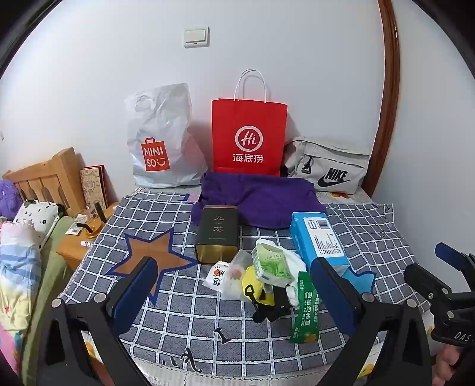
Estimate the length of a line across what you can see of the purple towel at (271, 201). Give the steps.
Actual size ≈ 35.0 cm
Opposite edges: (199, 198), (321, 204)
Size in pixels = √((321 − 199)² + (204 − 198)²) = 122 px
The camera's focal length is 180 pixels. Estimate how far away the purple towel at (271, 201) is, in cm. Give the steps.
Distance = focal length × actual size ÷ size in pixels = 180 × 35.0 ÷ 122 = 51.6 cm
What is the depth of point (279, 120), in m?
0.500
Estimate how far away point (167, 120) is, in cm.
43.0
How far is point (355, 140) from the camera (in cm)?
63.6
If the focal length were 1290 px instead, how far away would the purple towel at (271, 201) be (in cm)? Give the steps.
Distance = focal length × actual size ÷ size in pixels = 1290 × 35.0 ÷ 122 = 370.1 cm
